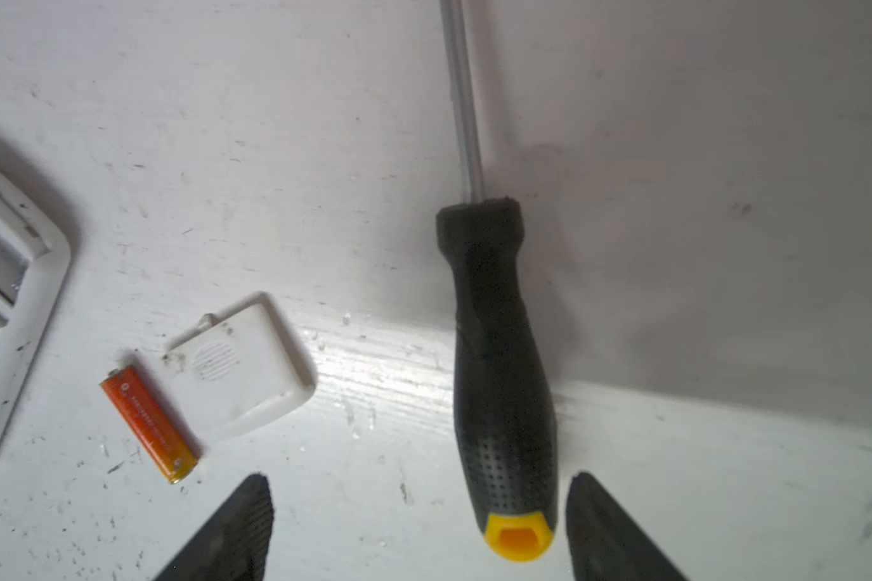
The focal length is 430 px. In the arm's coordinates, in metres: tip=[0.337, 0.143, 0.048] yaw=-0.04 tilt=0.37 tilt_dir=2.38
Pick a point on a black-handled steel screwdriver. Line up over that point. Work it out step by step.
Black-handled steel screwdriver: at (502, 378)
Where the gripper would land: (450, 401)
Gap right in the picture: about 0.016 m
Gap up in the picture: about 0.020 m
Picture right, in the arm's axes = (cos(yaw), sin(yaw)) = (cos(-0.04), sin(-0.04)) = (0.999, -0.040)
Picture up, in the arm's axes = (-sin(yaw), cos(yaw)) = (0.040, 0.999)
Move = gap right * picture right + gap up * picture up = 0.016 * (0.999, -0.040) + 0.020 * (0.040, 0.999) = (0.017, 0.019) m
Target = tip + move = (0.337, 0.143) + (0.017, 0.019) = (0.354, 0.162) m
Length of the move = sqrt(0.017^2 + 0.019^2) = 0.025 m
Lined up before moving (within 0.02 m)? 0.025 >= 0.02, so no
